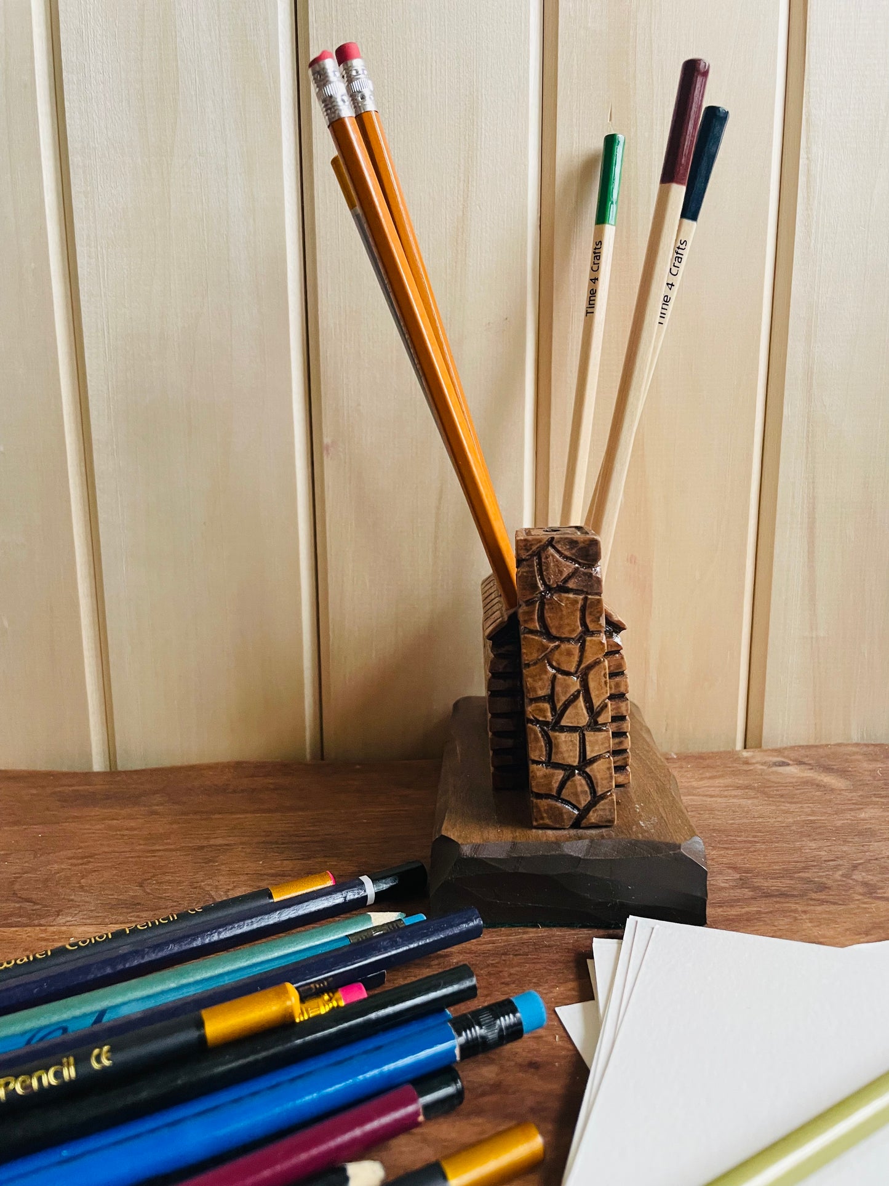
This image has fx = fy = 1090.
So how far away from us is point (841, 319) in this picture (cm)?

Roughly 33.5 cm.

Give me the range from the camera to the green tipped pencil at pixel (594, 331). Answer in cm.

Roughly 31.2 cm.

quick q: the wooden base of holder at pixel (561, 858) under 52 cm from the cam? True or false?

True.

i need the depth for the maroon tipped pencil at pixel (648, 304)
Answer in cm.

Roughly 29.8 cm.

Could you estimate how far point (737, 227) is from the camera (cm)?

Roughly 32.7 cm.

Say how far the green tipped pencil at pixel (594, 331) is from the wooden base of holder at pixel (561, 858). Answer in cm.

Roughly 14.9 cm.

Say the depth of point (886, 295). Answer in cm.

Roughly 33.5 cm.

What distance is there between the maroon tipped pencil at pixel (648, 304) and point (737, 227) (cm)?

Roughly 5.3 cm.

